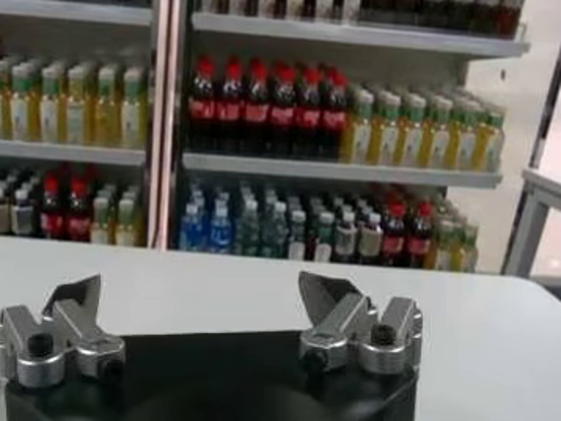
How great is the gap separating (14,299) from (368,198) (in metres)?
1.329

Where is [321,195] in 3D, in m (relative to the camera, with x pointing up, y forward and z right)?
(0.047, 1.701, 0.124)

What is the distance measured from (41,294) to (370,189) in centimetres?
135.8

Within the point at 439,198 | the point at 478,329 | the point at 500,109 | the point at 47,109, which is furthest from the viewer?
the point at 439,198

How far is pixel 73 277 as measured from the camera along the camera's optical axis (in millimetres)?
503

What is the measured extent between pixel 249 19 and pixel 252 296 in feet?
3.180

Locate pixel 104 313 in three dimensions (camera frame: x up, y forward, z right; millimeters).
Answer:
(-92, 450, -158)

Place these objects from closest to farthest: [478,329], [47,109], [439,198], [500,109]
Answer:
[478,329] → [47,109] → [500,109] → [439,198]

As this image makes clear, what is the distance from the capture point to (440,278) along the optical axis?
0.630 meters

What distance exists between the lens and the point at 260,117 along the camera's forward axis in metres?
1.403

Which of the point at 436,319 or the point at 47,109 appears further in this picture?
the point at 47,109

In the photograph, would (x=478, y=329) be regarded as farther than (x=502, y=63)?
No

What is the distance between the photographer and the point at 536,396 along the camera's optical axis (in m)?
0.436

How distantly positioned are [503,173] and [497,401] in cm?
128.7

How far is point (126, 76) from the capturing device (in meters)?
1.335

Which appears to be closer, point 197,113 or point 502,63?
point 197,113

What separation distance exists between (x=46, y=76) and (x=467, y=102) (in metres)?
1.143

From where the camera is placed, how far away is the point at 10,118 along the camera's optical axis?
130.5 centimetres

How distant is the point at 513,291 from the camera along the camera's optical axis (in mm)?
624

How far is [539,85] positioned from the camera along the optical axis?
147.1 cm

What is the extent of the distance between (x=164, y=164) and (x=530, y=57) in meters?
1.047

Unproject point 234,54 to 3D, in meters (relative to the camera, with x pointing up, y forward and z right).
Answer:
(0.485, 1.613, -0.145)

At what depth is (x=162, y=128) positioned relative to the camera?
124.2 cm
